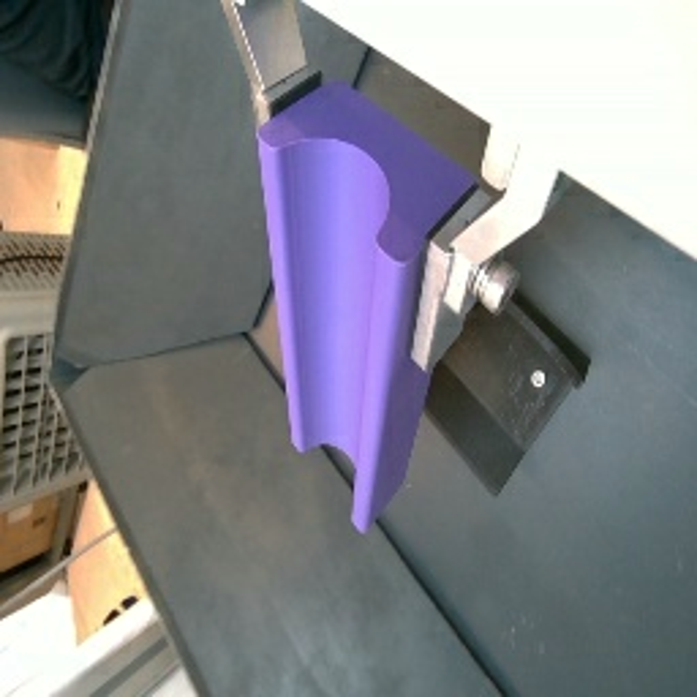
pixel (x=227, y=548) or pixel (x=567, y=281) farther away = pixel (x=227, y=548)
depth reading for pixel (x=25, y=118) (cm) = 82.0
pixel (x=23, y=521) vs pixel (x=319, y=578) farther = pixel (x=23, y=521)
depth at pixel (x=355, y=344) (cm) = 18.8
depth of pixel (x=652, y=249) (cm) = 30.5
